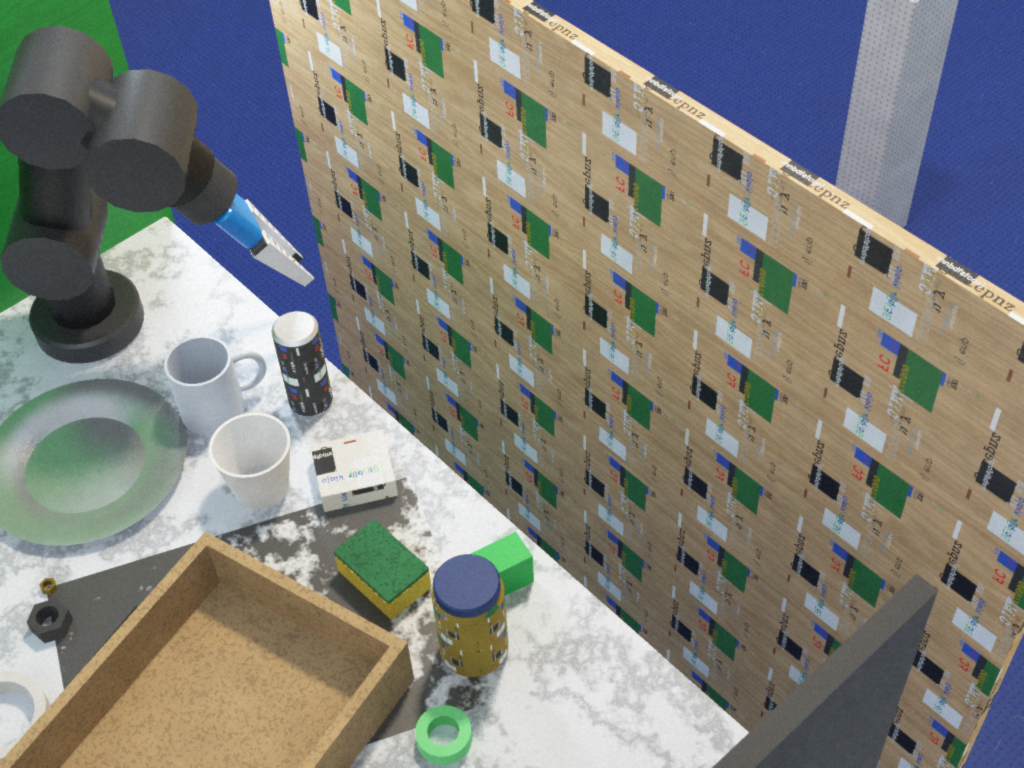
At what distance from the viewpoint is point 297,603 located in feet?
4.908

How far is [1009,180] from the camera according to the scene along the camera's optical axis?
129.62 inches

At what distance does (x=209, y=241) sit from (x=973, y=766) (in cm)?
193.3

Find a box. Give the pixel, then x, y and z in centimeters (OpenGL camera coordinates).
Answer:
[353, 470], at (-17.8, -9.7, -163.5)

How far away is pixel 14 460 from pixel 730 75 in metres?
2.343

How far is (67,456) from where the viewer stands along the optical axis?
169.7 cm

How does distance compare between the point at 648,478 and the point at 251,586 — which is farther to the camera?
the point at 648,478

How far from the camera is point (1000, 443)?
1.280m

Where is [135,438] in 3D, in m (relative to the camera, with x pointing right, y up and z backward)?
(-0.443, -0.064, -1.710)

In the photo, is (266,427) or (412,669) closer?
(412,669)

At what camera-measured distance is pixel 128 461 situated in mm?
1688

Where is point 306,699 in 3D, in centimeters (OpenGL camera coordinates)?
(-21.0, -32.2, -148.4)

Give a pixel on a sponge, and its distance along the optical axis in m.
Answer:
(383, 569), 1.538 m

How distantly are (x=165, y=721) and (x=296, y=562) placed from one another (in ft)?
0.727

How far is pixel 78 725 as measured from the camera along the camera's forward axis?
1446 millimetres

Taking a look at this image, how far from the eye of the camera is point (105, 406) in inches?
68.40

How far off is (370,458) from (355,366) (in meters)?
0.785

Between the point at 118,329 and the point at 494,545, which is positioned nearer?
the point at 494,545

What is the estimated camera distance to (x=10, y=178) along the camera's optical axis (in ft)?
5.734
